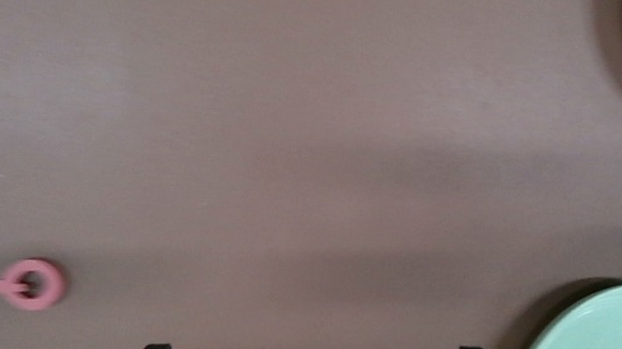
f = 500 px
the pink letter how wide
(Unit: m) Roughly is fine. Digits only.
0.04
What's the camera depth reading for the pink letter, in m? Roughly is fine. Digits only.
0.31
